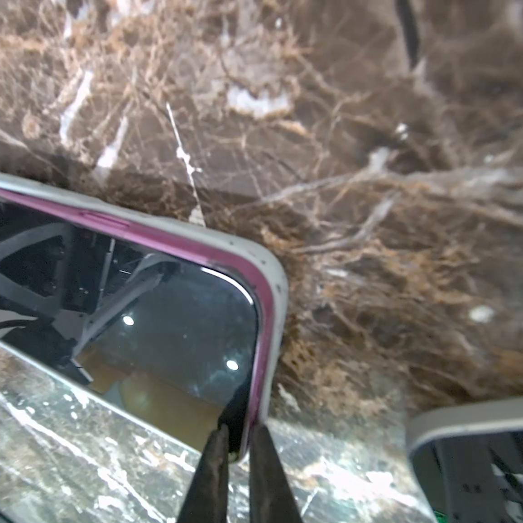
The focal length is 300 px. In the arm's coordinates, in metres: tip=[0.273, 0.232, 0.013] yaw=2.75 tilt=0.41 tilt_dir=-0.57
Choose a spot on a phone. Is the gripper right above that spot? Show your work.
Phone: pixel (141, 304)
Going straight down, the gripper lands at: (251, 411)
Error right in the image: about -0.033 m
Error up in the image: about 0.037 m
Image right, in the arm's axes = (cos(yaw), sin(yaw)) = (cos(2.75), sin(2.75)) = (-0.924, 0.382)
Image up, in the arm's axes = (-sin(yaw), cos(yaw)) = (-0.382, -0.924)
Move = error right * image right + error up * image up = -0.033 * (-0.924, 0.382) + 0.037 * (-0.382, -0.924) = (0.016, -0.047) m
New position = tip + move = (0.273, 0.232) + (0.016, -0.047) = (0.289, 0.185) m
Distance to move = sqrt(0.016^2 + (-0.047)^2) = 0.050 m
Lined up (within 0.02 m)? 0.050 >= 0.02, so no
